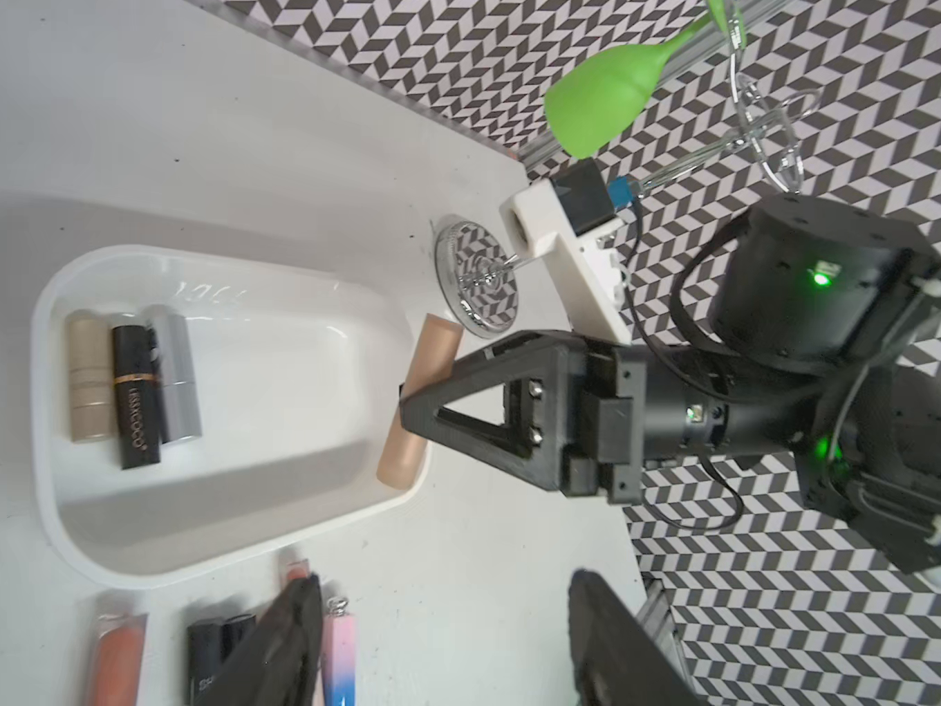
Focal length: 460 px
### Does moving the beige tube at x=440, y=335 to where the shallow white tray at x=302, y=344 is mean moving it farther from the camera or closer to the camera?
farther

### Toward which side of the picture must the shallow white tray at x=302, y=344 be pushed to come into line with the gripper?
right

